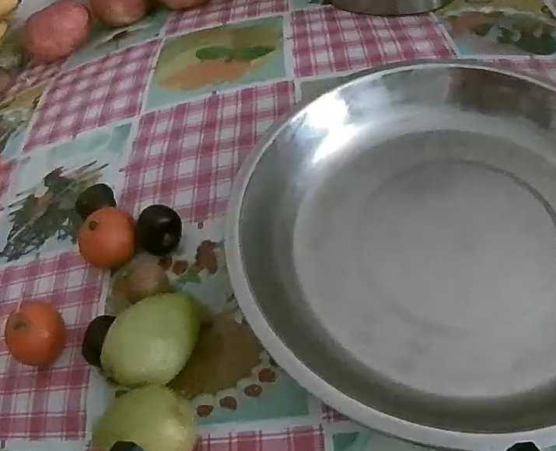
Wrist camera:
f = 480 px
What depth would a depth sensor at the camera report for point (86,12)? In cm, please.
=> 47.2 cm
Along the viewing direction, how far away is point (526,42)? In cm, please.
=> 32.9 cm
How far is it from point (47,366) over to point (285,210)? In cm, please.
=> 15.9 cm
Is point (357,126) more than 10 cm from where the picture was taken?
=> Yes
